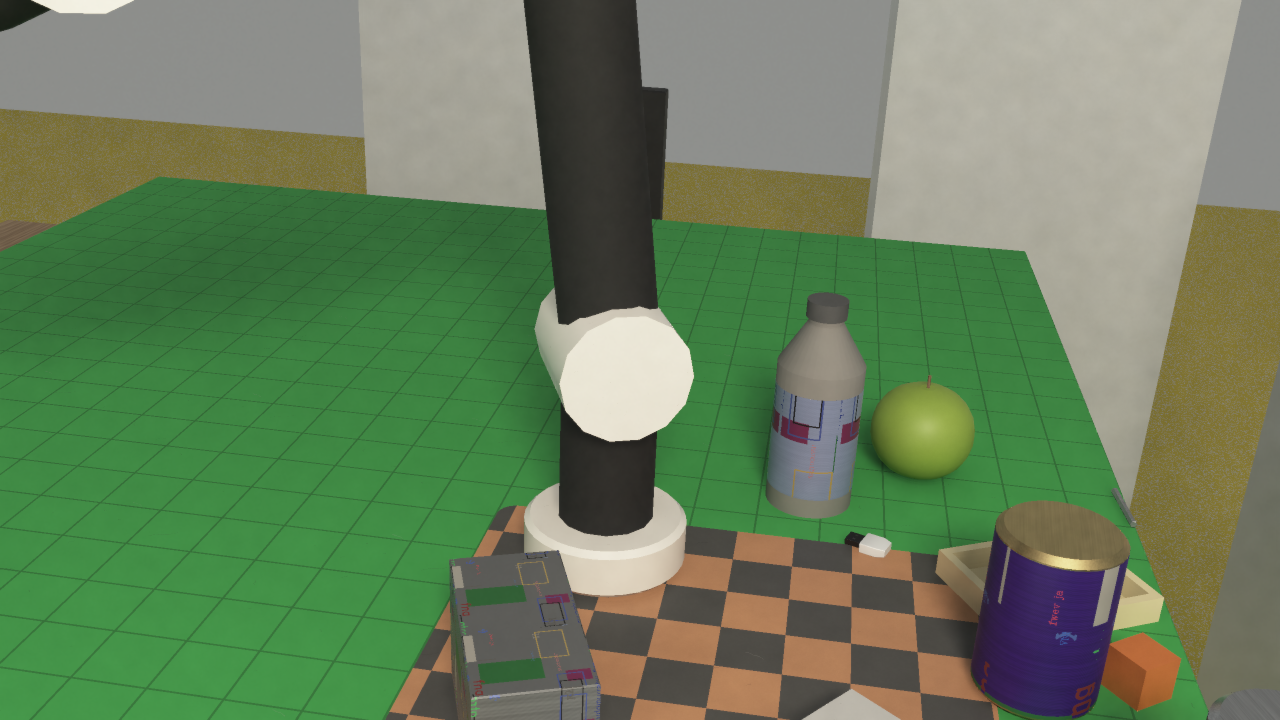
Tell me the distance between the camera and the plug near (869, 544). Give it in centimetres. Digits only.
88.8

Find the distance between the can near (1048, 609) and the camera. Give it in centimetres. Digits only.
69.4

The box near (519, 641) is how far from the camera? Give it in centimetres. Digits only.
64.6

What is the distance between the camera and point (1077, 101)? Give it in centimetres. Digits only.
217.2

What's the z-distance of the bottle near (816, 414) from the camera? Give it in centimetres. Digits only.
90.1

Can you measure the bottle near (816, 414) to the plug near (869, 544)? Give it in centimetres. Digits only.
9.9

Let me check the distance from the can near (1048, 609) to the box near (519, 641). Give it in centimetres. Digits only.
29.3

